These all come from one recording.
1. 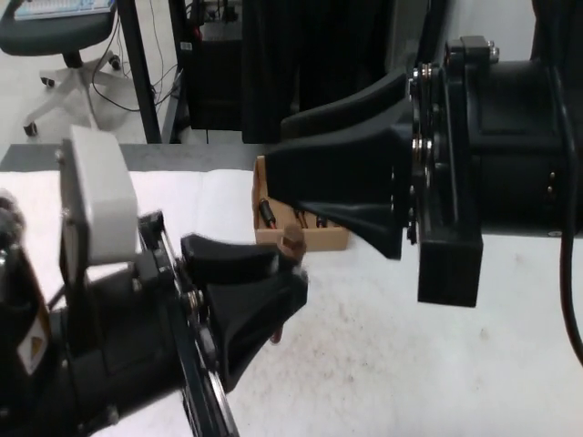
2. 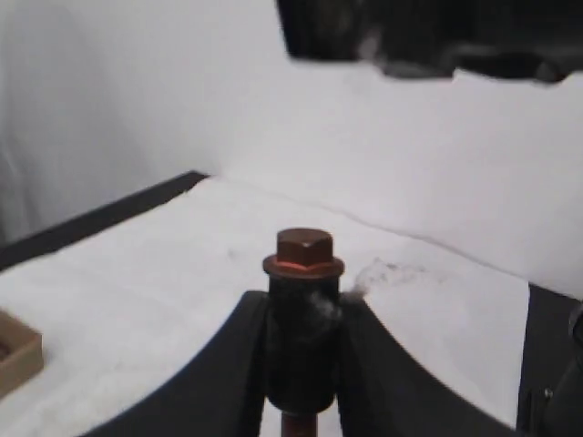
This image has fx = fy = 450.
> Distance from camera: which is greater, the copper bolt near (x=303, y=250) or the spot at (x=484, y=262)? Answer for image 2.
the spot at (x=484, y=262)
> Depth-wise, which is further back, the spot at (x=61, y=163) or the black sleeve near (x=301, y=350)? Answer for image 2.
the spot at (x=61, y=163)
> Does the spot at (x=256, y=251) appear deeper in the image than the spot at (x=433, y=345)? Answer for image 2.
yes
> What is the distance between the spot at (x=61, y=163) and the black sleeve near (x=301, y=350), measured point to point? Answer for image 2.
112.5 cm
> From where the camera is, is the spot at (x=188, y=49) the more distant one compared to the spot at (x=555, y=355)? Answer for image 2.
yes
